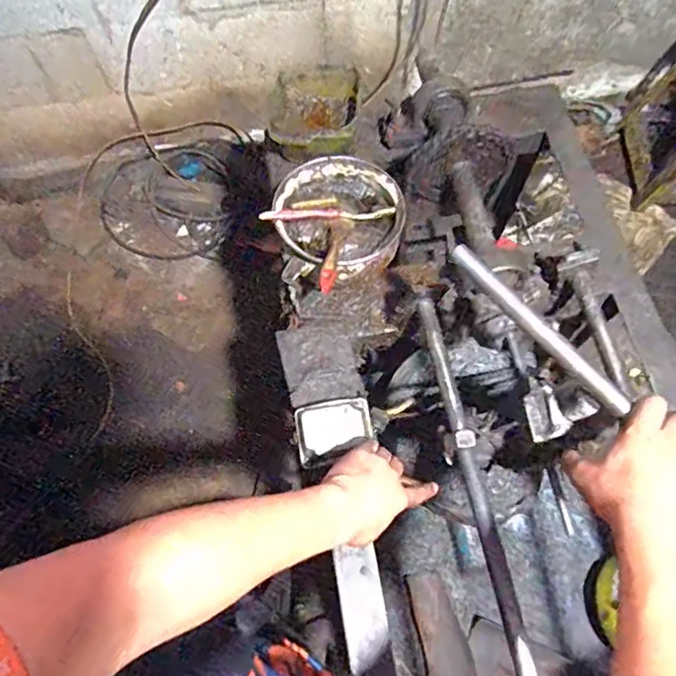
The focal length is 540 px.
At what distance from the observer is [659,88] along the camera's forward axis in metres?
1.613

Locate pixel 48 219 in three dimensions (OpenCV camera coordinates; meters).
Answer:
(-0.883, -0.363, 1.644)

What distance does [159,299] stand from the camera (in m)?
1.563

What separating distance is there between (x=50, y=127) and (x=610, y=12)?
1.584 meters

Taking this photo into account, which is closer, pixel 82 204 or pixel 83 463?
pixel 83 463

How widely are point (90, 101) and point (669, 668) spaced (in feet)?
5.464

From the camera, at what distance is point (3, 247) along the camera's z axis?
1.616 meters

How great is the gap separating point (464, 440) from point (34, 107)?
1.476 m

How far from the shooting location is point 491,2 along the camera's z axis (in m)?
1.397

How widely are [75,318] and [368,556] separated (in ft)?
3.880

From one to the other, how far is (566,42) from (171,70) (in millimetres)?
1119

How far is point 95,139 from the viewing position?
1.572 metres

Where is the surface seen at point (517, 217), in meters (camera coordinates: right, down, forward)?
(0.536, -0.359, 1.608)

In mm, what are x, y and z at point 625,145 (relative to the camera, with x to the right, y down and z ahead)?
(888, -596, 1665)

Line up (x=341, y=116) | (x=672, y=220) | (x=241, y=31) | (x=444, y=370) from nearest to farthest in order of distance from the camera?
(x=444, y=370)
(x=341, y=116)
(x=241, y=31)
(x=672, y=220)

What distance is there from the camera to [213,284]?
1.597m

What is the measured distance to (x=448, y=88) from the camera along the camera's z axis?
2.579 feet

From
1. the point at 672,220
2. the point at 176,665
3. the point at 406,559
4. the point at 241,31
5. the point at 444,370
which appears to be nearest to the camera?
the point at 176,665

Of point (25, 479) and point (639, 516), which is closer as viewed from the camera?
point (639, 516)

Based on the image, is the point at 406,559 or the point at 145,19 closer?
the point at 406,559

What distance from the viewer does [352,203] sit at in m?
0.770

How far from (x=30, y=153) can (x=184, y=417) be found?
91.7cm

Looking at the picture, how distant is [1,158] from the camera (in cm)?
160.6
